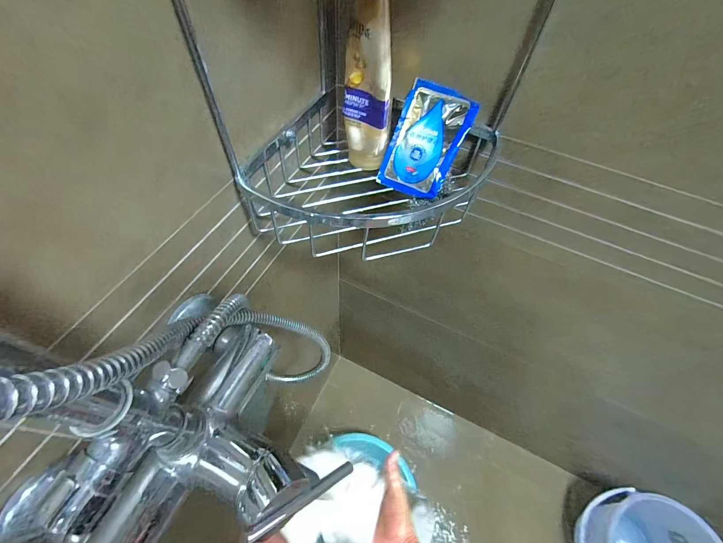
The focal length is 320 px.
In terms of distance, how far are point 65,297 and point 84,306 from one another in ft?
0.050

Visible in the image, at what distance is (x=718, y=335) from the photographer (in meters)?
0.419

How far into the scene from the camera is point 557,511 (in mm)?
995

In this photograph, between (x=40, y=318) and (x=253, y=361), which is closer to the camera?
(x=40, y=318)

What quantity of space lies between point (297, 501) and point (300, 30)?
1.292ft

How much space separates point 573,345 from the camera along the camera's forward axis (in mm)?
645

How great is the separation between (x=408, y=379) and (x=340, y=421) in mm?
285

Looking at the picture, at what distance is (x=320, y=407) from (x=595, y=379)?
2.800ft

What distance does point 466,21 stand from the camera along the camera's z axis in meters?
0.298

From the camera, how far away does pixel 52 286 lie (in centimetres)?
18.8

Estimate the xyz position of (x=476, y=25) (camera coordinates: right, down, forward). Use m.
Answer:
(0.106, -0.227, 0.296)

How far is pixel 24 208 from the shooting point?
0.158 m

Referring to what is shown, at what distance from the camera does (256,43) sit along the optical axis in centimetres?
26.0

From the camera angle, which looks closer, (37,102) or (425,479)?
(37,102)

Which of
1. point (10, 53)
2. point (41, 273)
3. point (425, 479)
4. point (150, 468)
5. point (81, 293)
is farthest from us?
point (425, 479)

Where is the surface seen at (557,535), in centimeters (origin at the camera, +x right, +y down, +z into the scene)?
(59.7, 80.4, 97.6)

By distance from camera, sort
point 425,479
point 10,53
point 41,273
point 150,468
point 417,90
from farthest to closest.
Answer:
point 425,479
point 417,90
point 150,468
point 41,273
point 10,53

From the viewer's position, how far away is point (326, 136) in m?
0.423

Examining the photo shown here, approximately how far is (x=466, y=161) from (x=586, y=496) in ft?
3.799

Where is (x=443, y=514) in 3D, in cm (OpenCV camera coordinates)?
(25.4, 75.0, 98.7)

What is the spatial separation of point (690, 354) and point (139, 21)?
724 millimetres

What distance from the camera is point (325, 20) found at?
311 millimetres

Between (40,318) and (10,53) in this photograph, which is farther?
(40,318)
